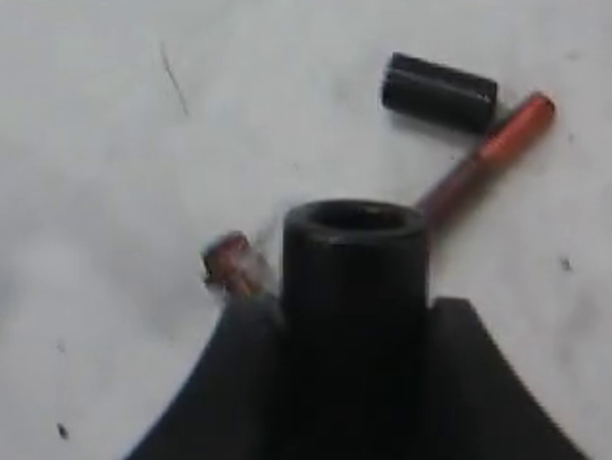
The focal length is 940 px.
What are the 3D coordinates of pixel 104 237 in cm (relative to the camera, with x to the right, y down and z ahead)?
(-6.4, 0.2, 30.3)

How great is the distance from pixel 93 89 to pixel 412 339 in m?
0.232

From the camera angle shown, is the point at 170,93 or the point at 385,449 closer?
the point at 385,449

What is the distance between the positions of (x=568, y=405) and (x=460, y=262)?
0.160 ft

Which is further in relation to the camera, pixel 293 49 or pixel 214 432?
pixel 293 49

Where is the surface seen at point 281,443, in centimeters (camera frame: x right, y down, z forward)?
(-0.3, 2.5, 11.3)

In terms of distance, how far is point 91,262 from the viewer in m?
0.301

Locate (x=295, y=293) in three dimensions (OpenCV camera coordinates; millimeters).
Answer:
(-1, 7, 112)

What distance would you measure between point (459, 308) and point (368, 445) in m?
0.019

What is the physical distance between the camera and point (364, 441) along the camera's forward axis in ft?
0.363

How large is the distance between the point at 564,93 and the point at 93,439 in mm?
175

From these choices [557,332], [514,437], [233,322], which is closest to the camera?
[514,437]

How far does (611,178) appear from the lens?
27.4 centimetres

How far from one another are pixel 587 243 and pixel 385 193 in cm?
6.1

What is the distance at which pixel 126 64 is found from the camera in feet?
1.042

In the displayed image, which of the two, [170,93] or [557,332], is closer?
[557,332]

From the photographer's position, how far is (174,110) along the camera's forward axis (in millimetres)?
309

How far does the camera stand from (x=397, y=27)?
0.301 m

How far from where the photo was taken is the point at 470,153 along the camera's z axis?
0.280 meters

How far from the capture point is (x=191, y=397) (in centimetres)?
9.1

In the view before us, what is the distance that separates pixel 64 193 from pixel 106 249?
2.5 cm

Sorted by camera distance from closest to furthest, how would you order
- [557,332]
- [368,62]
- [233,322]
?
[233,322] < [557,332] < [368,62]

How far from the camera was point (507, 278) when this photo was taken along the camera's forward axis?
0.897ft
